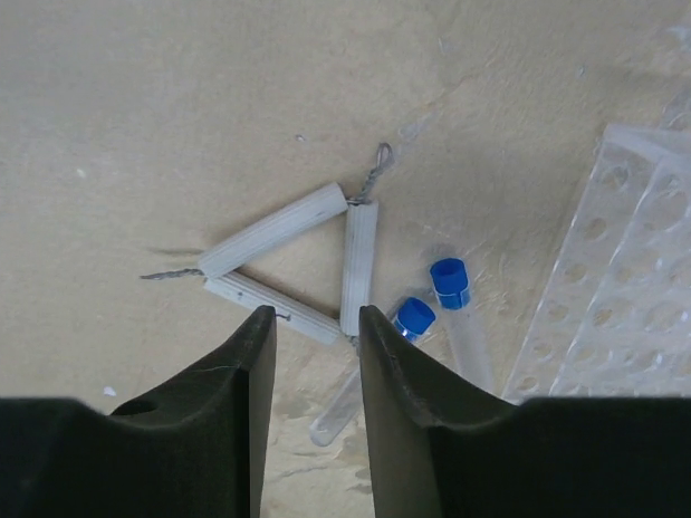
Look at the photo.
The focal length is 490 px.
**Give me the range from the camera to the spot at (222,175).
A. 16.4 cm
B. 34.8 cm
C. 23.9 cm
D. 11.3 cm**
A

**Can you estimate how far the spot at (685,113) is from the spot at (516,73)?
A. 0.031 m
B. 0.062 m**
B

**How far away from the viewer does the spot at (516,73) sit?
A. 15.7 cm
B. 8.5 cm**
A

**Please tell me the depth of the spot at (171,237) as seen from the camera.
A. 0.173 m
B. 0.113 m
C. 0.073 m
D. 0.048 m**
A

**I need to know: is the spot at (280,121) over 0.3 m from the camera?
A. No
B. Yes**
A

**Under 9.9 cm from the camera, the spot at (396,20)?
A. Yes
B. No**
B

